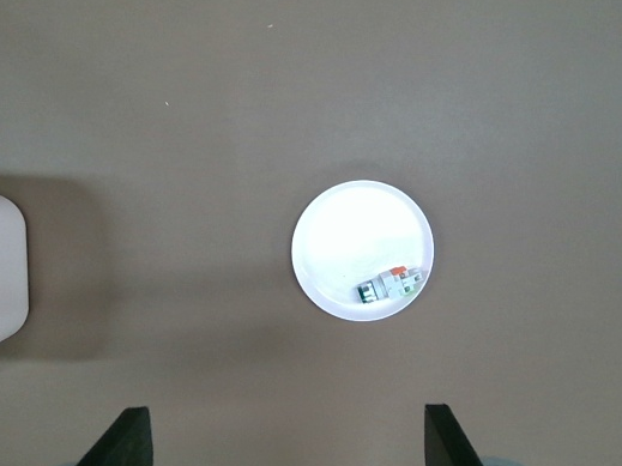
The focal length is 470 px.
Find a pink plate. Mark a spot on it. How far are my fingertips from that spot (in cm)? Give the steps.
Where the fingertips would meet: at (288, 413), depth ~ 16.4 cm
Pink plate: at (340, 230), depth ~ 61.5 cm
Ahead = object depth - fingertip depth = 61.5 - 16.4 = 45.1 cm
Right of the fingertips ~ 3.9 cm
Down from the fingertips ~ -7.9 cm
Distance = sqrt(ahead**2 + right**2 + down**2) = sqrt(45.1**2 + 3.9**2 + (-7.9)**2) = 46.0 cm
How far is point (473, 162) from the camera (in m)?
0.606
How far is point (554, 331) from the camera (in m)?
0.628
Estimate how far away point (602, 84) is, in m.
0.591
